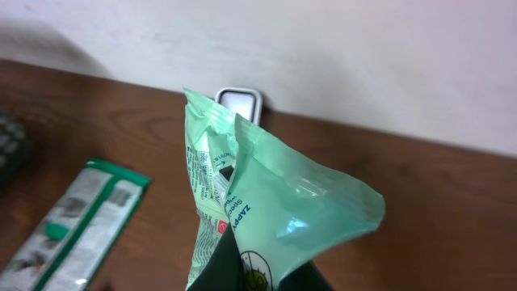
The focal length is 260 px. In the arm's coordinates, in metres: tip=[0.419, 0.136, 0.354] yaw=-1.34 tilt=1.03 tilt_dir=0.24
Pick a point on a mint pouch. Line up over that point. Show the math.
Mint pouch: at (266, 203)
Going straight down, the gripper lands at: (255, 240)
Error right in the image ≈ 0.004 m
Error up in the image ≈ 0.005 m
Image right, in the arm's axes = (cos(yaw), sin(yaw)) = (cos(-1.34), sin(-1.34)) = (0.229, -0.973)
Image up, in the arm's axes = (-sin(yaw), cos(yaw)) = (0.973, 0.229)
Move = error right × image right + error up × image up = 0.004 × (0.229, -0.973) + 0.005 × (0.973, 0.229) = (0.006, -0.003) m
Target = tip + move = (0.419, 0.136) + (0.006, -0.003) = (0.425, 0.133) m
Length of the move = √(0.006² + (-0.003)²) = 0.007 m
Lined up already (within 0.02 m)? 0.007 < 0.02, so yes
